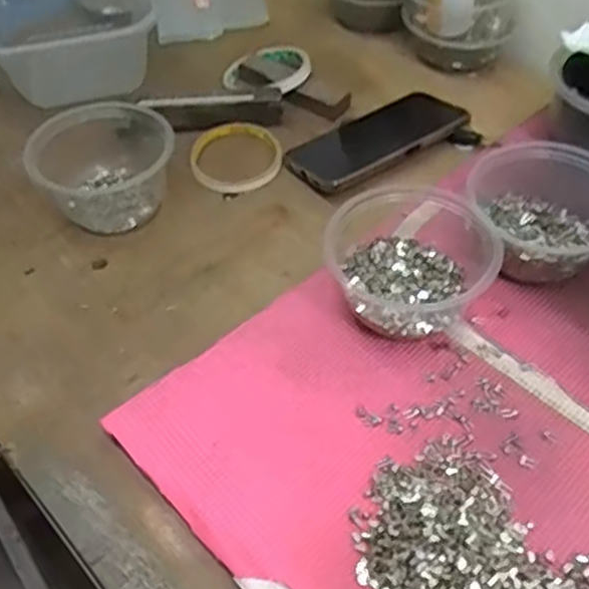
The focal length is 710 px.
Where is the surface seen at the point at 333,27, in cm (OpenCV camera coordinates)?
(4.2, -28.8, 78.9)

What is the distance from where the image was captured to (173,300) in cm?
53.5

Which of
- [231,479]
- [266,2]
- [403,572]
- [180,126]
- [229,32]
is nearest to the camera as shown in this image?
[403,572]

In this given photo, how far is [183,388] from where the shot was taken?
474 mm

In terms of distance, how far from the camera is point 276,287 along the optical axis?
1.816 feet

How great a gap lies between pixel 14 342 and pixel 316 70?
1.292ft

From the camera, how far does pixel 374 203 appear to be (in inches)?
19.89

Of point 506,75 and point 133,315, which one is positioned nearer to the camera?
point 133,315

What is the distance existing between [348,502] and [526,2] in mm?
512

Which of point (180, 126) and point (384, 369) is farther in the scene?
point (180, 126)

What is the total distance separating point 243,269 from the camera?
1.845ft

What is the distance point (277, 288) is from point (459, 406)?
0.171m

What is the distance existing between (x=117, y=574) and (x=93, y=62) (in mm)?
491

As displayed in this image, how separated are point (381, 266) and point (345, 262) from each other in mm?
27

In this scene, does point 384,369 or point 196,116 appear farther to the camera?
point 196,116

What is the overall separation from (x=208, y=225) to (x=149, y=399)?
178 mm

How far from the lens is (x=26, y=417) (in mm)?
474

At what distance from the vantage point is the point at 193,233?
58.3 cm

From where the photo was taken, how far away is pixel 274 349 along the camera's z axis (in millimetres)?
491

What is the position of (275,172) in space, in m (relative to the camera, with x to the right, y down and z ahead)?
(-0.017, -0.107, 0.629)

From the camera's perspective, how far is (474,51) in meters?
0.703

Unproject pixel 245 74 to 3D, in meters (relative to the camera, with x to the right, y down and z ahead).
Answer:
(-0.049, -0.219, 0.724)

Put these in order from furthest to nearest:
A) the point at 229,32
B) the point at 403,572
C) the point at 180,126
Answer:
the point at 229,32 → the point at 180,126 → the point at 403,572
